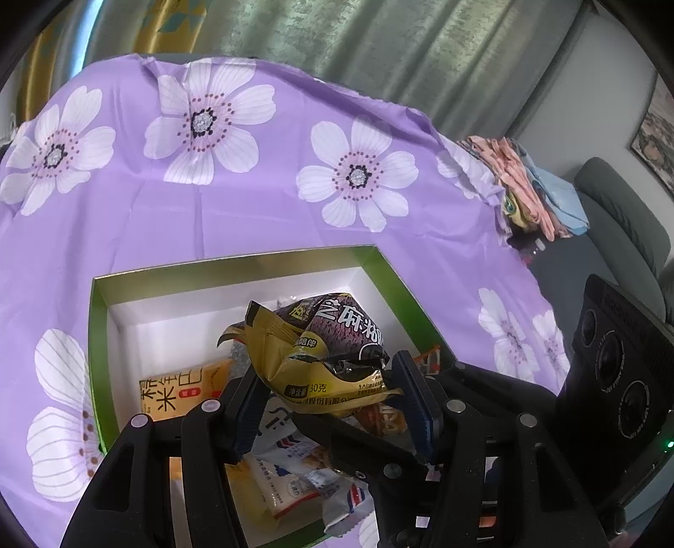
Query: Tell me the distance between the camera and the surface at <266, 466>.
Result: approx. 4.9 inches
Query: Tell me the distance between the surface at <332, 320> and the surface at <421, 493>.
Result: approx. 2.9 inches
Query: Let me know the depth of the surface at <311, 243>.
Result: approx. 13.6 inches
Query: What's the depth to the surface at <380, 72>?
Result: approx. 26.5 inches
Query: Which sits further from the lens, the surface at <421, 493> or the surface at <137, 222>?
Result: the surface at <137, 222>
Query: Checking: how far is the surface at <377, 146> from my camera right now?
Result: approx. 17.3 inches
